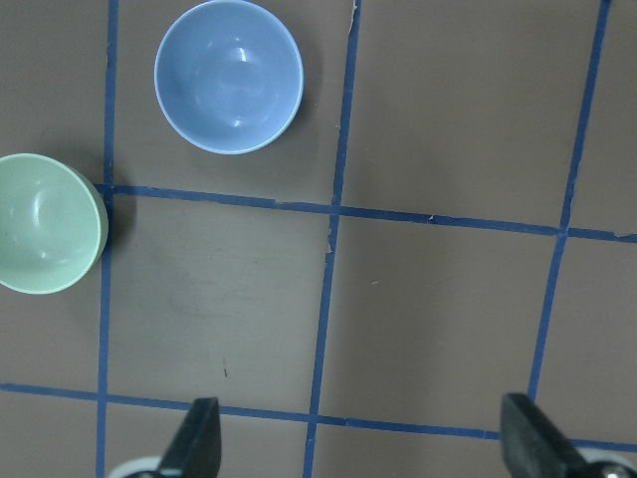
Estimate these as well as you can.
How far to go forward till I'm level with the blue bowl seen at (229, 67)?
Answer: 31.8 cm.
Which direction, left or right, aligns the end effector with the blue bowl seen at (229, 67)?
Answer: Left.
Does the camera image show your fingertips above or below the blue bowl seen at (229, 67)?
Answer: Below.
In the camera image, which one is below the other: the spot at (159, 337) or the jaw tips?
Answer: The jaw tips.
